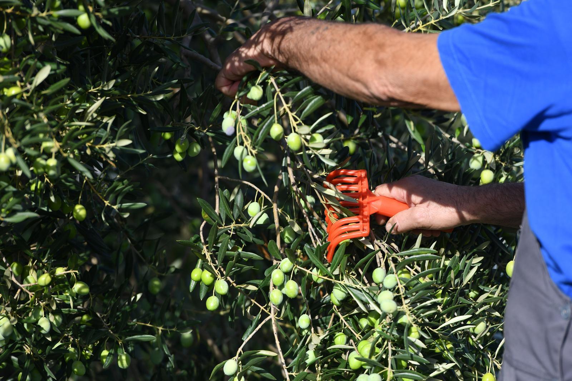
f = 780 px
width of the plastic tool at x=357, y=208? 120 millimetres
